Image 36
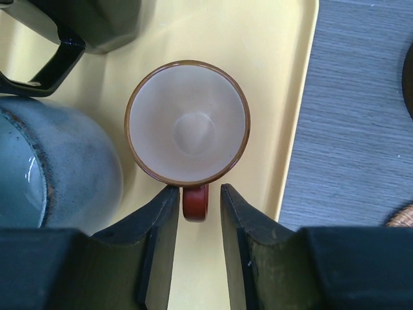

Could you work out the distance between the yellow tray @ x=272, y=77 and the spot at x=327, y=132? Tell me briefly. About 5.6 cm apart.
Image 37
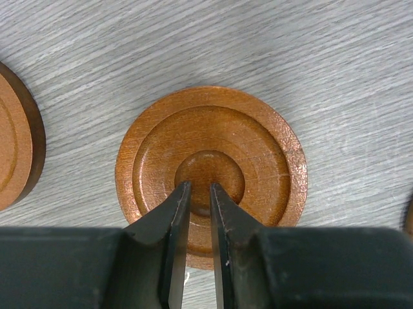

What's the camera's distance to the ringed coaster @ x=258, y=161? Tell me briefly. Around 14.0 cm.
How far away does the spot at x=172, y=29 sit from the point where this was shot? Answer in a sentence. It's 13.7 cm away.
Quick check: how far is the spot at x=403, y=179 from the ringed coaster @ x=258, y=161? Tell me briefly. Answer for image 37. Around 8.3 cm, point to point.
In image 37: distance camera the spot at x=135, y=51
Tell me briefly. Roughly 14.2 cm.
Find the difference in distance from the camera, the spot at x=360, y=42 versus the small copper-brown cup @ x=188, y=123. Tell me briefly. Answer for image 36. By about 3.8 cm.
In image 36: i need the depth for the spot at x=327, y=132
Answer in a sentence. I'd say 18.0 cm.
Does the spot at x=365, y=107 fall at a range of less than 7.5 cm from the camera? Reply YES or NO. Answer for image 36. NO
